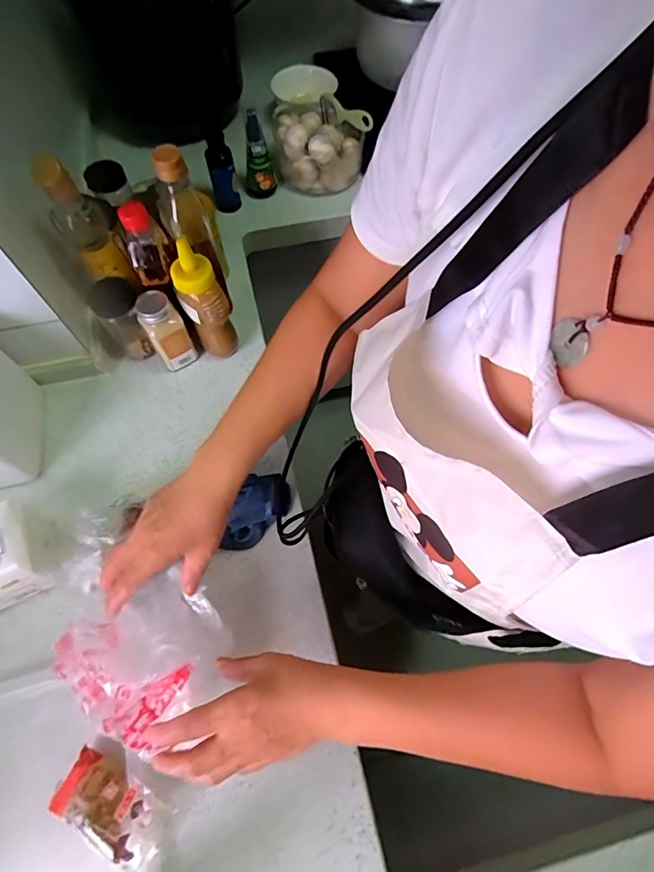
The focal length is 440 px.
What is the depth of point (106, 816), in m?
0.417
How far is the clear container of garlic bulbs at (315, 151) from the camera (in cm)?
80.9
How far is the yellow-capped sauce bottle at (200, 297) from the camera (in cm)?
59.2
